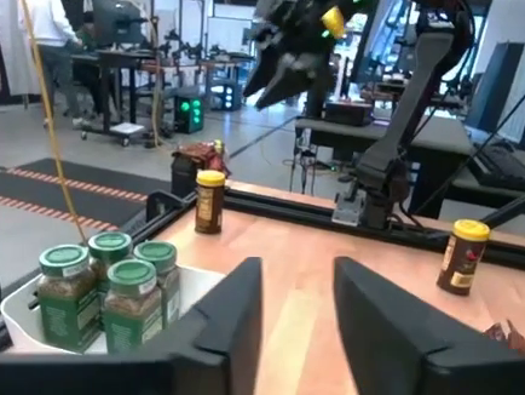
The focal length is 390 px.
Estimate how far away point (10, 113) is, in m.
5.336
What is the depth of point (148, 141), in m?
4.616
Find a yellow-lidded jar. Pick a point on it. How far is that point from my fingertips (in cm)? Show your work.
Where the fingertips would meet: pixel (296, 281), depth ≈ 11.0 cm
Yellow-lidded jar: pixel (467, 242), depth ≈ 56.0 cm
Forward = object depth - fingertip depth = 56.0 - 11.0 = 45.0 cm
Right of the fingertips ≈ 28.8 cm
Down from the fingertips ≈ 2.5 cm
Distance = √(forward² + right² + down²) = √(45.0² + 28.8² + 2.5²) = 53.5 cm
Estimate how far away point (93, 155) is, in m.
3.972
